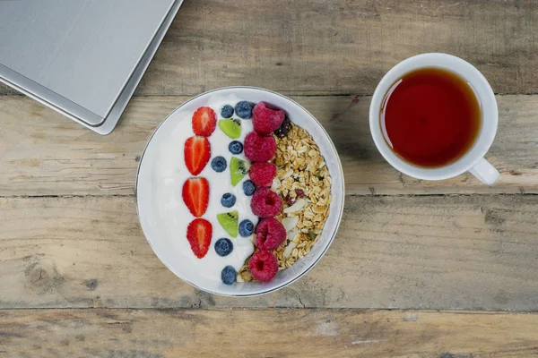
<question>Can you tell how far the surface at (x=59, y=245) is from the camera?
A: 147.9 centimeters B: 68.2 centimeters C: 31.4 centimeters D: 14.5 centimeters</question>
<answer>B: 68.2 centimeters</answer>
<question>what is distance of the sliced strawberry @ (x=199, y=236) to the camera
A: 64.3 centimeters B: 104.5 centimeters C: 39.5 centimeters</question>
<answer>A: 64.3 centimeters</answer>
<question>What's the camera's distance to the white ceramic bowl?
A: 64.9 centimeters B: 115.6 centimeters</question>
<answer>A: 64.9 centimeters</answer>
<question>Depth to the raspberry @ (x=270, y=234), please.
A: 28.3 centimeters B: 42.1 centimeters C: 19.1 centimeters D: 62.5 centimeters</question>
<answer>D: 62.5 centimeters</answer>
